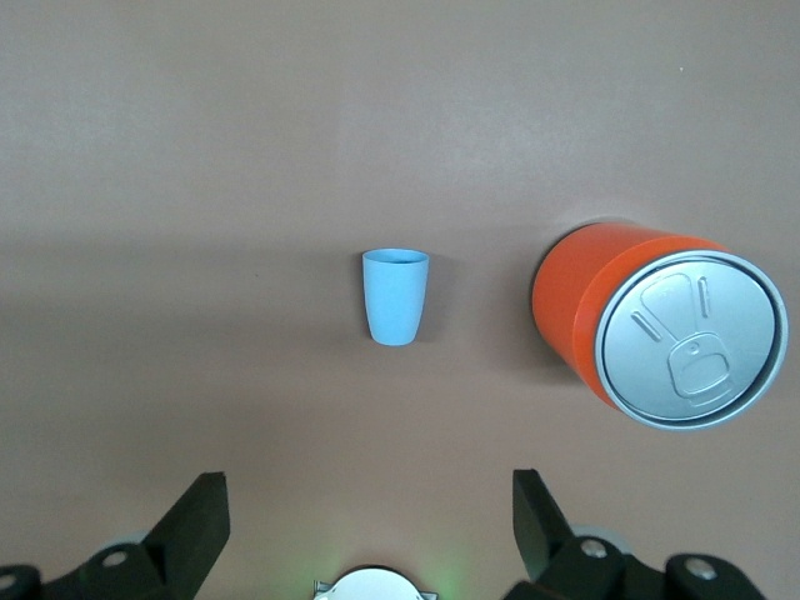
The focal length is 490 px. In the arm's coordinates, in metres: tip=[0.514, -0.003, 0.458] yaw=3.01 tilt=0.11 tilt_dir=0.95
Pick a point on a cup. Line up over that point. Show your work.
Cup: at (395, 271)
Going straight down, the gripper lands at: (408, 279)
Error right in the image ≈ -0.014 m
Error up in the image ≈ 0.009 m
Image right, in the arm's axes = (cos(yaw), sin(yaw)) = (cos(3.01), sin(3.01)) = (-0.991, 0.131)
Image up, in the arm's axes = (-sin(yaw), cos(yaw)) = (-0.131, -0.991)
Move = error right * image right + error up * image up = -0.014 * (-0.991, 0.131) + 0.009 * (-0.131, -0.991) = (0.013, -0.011) m
New position = tip + move = (0.514, -0.003) + (0.013, -0.011) = (0.527, -0.014) m
Distance to move = sqrt(0.013^2 + (-0.011)^2) = 0.017 m
Lined up before moving (within 0.02 m)? 0.017 < 0.02, so yes
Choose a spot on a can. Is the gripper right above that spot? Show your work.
Can: at (670, 325)
Going straight down, the gripper lands at: (408, 279)
Error right in the image ≈ 0.229 m
Error up in the image ≈ -0.018 m
Image right, in the arm's axes = (cos(yaw), sin(yaw)) = (cos(3.01), sin(3.01)) = (-0.991, 0.131)
Image up, in the arm's axes = (-sin(yaw), cos(yaw)) = (-0.131, -0.991)
Move = error right * image right + error up * image up = 0.229 * (-0.991, 0.131) + (-0.018) * (-0.131, -0.991) = (-0.225, 0.048) m
New position = tip + move = (0.514, -0.003) + (-0.225, 0.048) = (0.289, 0.045) m
Distance to move = sqrt((-0.225)^2 + 0.048^2) = 0.230 m
Lined up (within 0.02 m)? 0.230 >= 0.02, so no
